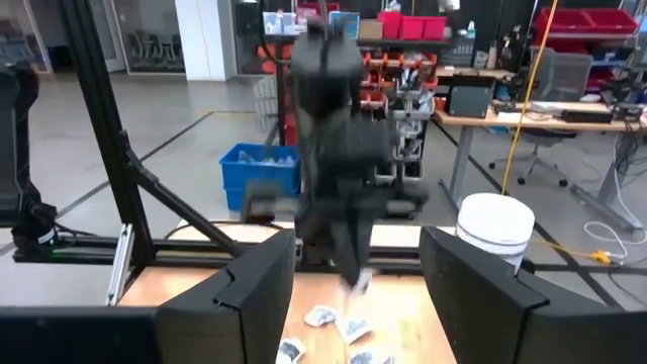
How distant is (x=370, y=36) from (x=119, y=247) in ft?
6.410

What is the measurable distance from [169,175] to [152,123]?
1.760 m

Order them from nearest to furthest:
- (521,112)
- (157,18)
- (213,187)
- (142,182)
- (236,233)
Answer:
(142,182)
(236,233)
(521,112)
(213,187)
(157,18)

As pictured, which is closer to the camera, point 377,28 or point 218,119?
point 377,28

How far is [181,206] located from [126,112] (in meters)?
5.024

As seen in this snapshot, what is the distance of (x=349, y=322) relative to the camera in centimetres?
57.2

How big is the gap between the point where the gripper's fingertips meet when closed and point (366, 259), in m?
0.189

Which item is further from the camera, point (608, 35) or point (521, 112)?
point (608, 35)

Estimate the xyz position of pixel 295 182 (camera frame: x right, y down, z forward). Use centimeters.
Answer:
(-21.2, -0.9, 239.2)

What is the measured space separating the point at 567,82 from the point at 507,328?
4.079 meters

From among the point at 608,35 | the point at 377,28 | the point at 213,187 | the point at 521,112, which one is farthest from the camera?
the point at 608,35

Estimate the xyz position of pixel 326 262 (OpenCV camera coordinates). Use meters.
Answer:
(0.003, 0.168, 0.701)

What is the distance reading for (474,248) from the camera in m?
0.086

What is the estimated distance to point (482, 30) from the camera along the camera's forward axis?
4.658 metres

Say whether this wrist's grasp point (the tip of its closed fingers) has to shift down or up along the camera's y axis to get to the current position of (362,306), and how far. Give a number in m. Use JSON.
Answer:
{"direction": "down", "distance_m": 0.212}

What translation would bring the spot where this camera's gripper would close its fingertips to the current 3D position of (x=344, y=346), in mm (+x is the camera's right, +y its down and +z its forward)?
(21, 247, 424)

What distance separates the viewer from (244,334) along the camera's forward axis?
0.060 metres

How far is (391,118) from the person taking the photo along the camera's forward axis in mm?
2300

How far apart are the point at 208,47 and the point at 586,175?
5.593m

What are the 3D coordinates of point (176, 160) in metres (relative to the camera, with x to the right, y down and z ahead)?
(-1.493, -0.237, 3.278)

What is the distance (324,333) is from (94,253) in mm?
522

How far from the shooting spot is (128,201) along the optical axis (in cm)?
61.8

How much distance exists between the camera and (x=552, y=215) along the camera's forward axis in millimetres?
2711

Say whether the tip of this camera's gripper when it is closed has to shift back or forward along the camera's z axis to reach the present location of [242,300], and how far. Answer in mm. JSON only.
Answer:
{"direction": "back", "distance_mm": 49}

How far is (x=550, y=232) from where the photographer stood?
248.3cm

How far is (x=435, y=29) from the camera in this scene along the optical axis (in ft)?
6.874

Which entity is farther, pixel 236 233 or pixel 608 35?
pixel 608 35
